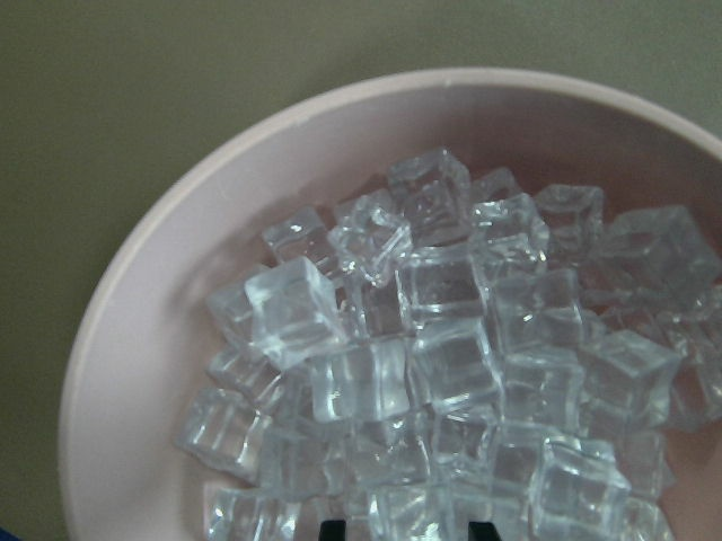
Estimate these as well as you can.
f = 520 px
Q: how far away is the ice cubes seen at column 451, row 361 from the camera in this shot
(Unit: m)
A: That's 0.159 meters.
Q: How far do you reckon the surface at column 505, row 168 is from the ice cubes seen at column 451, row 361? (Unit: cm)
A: About 6.4 centimeters apart.
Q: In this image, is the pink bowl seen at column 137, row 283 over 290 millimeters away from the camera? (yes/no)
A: no
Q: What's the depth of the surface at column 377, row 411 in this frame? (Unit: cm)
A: Roughly 15.8 centimeters.
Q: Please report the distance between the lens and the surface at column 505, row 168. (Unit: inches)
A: Somewhere near 6.6 inches.
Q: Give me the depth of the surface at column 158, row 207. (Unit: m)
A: That's 0.118 meters.
